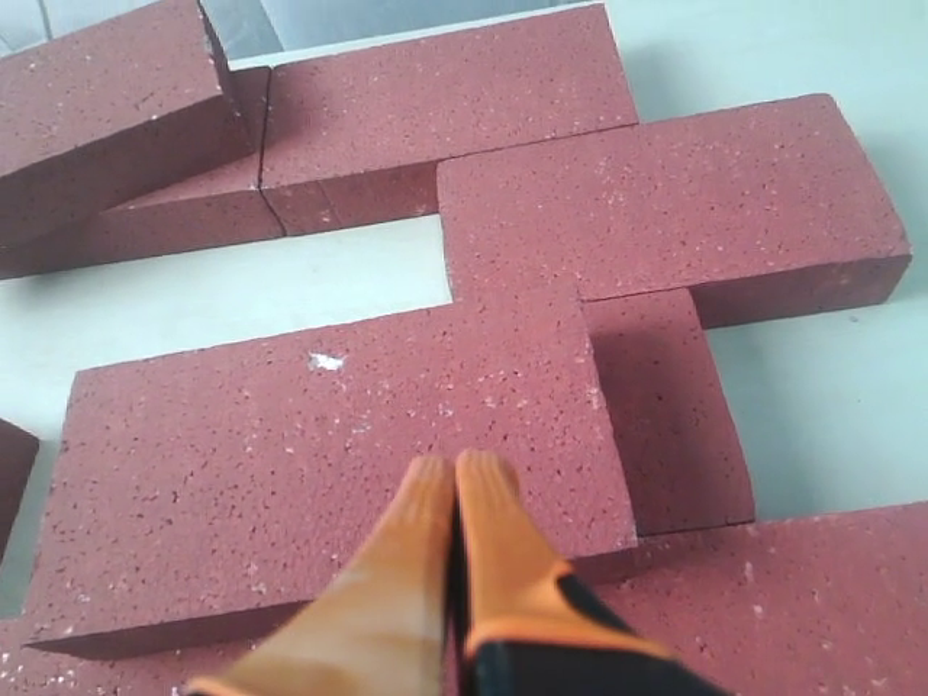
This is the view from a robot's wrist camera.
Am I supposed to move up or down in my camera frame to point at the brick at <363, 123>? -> up
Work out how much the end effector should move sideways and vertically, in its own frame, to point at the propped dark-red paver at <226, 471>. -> 95 mm left, then 91 mm down
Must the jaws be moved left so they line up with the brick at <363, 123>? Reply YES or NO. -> YES
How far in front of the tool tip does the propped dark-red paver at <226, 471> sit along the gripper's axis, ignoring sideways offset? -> roughly 155 mm
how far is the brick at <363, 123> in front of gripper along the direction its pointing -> roughly 381 mm
